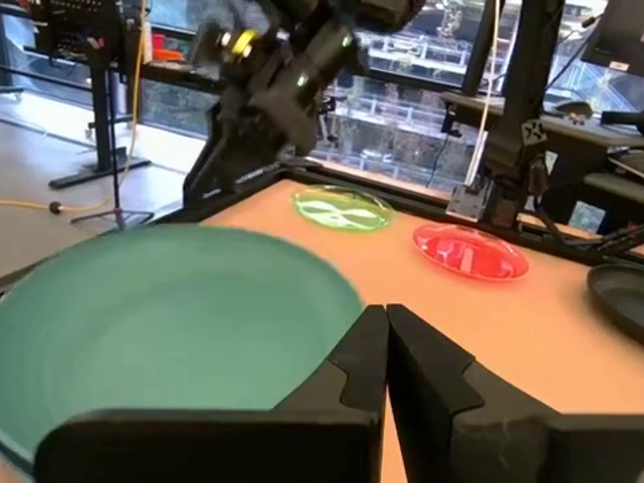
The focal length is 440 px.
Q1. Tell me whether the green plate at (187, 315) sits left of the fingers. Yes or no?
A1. Yes

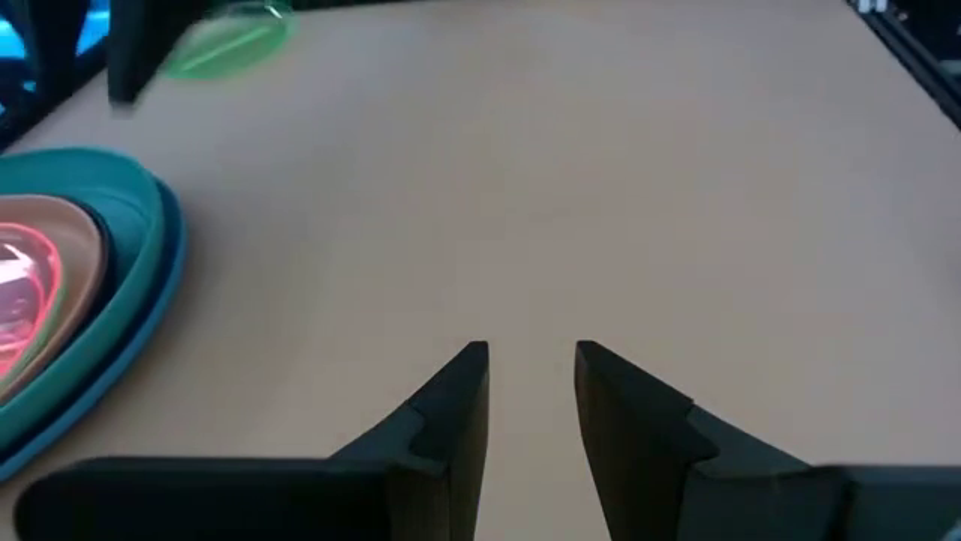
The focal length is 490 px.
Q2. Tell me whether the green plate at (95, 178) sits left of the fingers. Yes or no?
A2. Yes

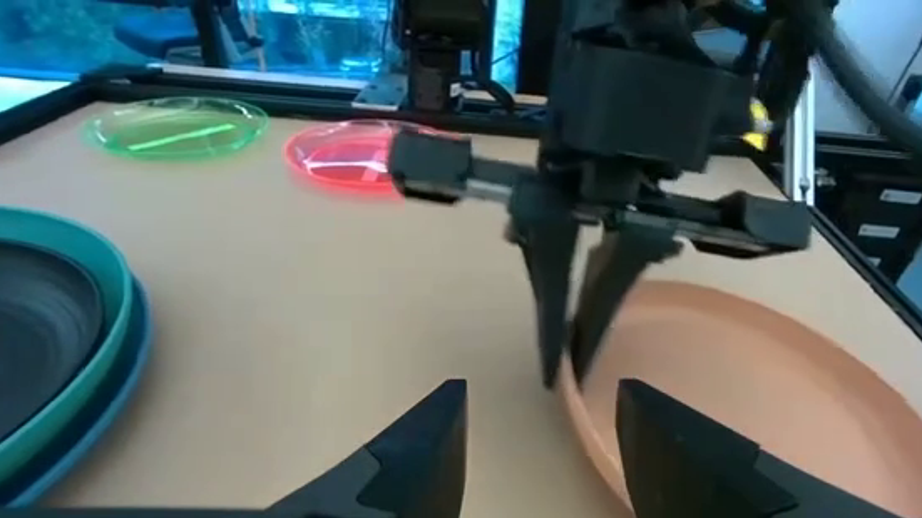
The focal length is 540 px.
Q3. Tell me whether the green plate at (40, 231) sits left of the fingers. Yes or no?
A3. Yes

